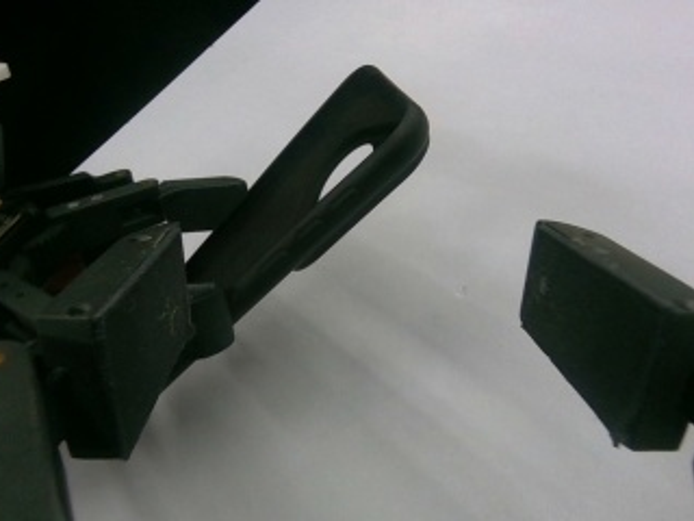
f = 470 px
What's nearer the camera in this picture, the surface at <163, 426> or the surface at <374, 435>? Return JSON.
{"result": "surface at <374, 435>"}
What's nearer the camera in this picture, the surface at <627, 33> or the surface at <649, 250>? Return JSON.
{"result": "surface at <649, 250>"}
What's nearer the camera in this picture, the surface at <421, 94> or the surface at <640, 61>? Return JSON.
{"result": "surface at <640, 61>"}
Could you work out the distance between the surface at <567, 250> and the surface at <421, 94>? I need it in millimetres. Roughly is fine. Return JSON.
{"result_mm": 270}
